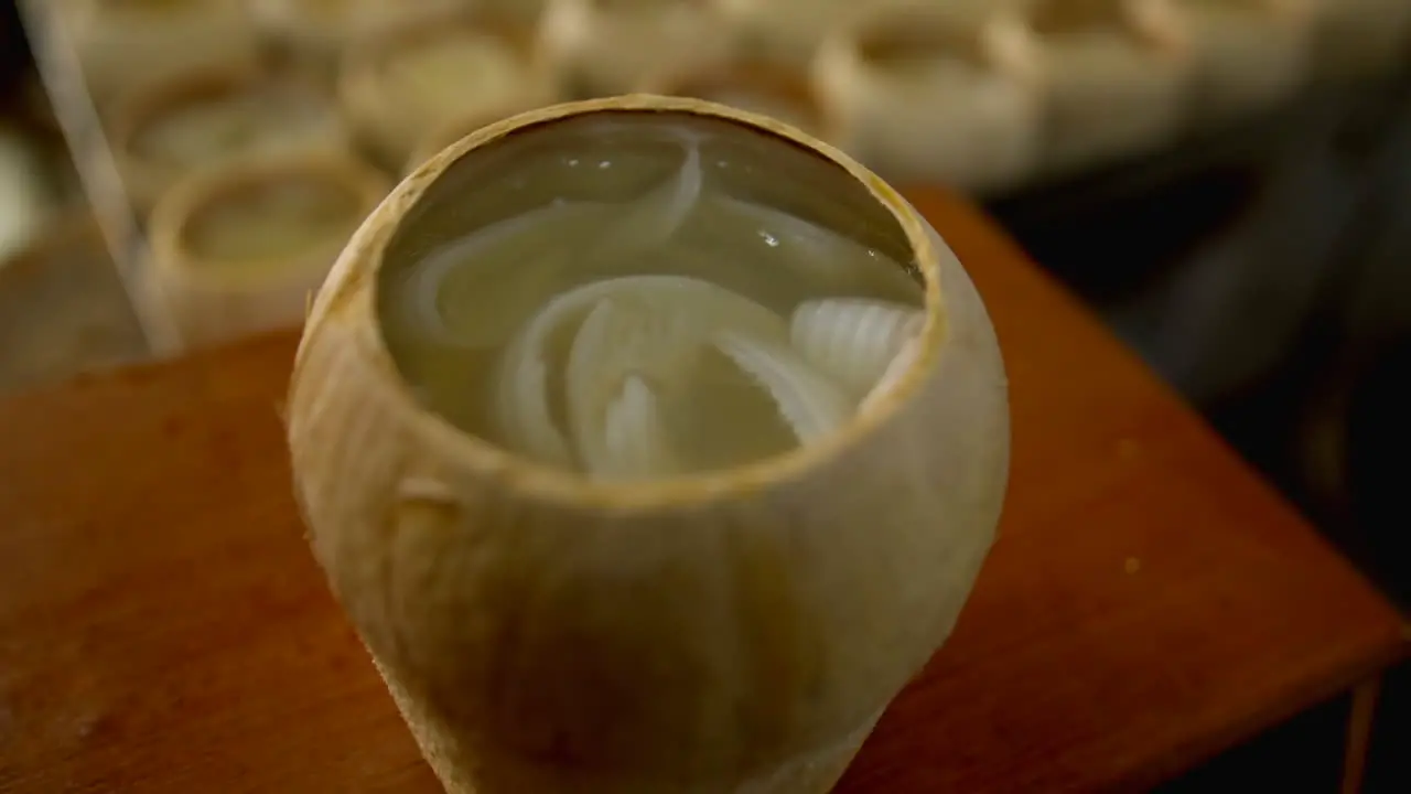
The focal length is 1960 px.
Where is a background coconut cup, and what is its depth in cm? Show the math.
Pixel: (215, 88)
Opposite edges: (114, 141), (331, 102)
Apparent size = sqrt((331 - 114)^2 + (141 - 102)^2) = 220 px
True size: about 9.5 cm
Distance = focal length * true size / apparent size = 1960 * 9.5 / 220 = 84.6 cm
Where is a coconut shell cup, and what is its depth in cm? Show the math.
Pixel: (258, 275)
Opposite edges: (160, 302), (368, 167)
Apparent size = sqrt((368 - 160)^2 + (302 - 167)^2) = 248 px
True size: about 9.5 cm
Distance = focal length * true size / apparent size = 1960 * 9.5 / 248 = 75.1 cm
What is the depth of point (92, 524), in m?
0.511
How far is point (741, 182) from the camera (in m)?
0.422
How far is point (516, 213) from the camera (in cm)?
41.8
